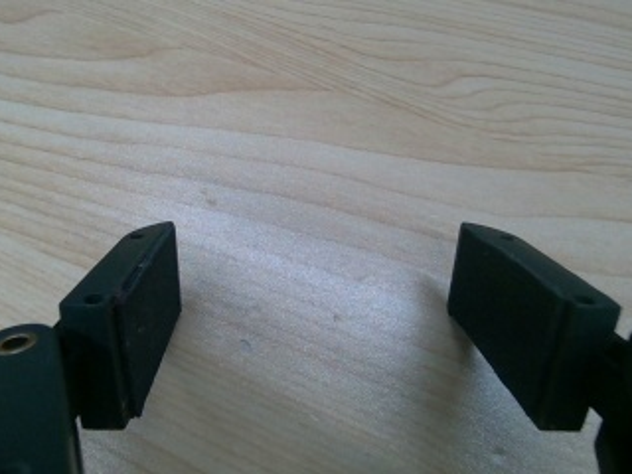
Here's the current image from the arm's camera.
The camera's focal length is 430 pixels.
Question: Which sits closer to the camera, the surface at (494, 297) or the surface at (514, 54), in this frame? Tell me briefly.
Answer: The surface at (494, 297) is nearer.

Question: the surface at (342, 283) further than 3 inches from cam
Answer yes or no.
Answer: yes

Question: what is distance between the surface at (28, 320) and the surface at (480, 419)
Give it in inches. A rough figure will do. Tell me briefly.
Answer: 4 inches

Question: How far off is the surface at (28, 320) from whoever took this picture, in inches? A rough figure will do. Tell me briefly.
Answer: It's roughly 4 inches from the lens.

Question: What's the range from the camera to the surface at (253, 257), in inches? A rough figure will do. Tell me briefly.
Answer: About 4 inches.

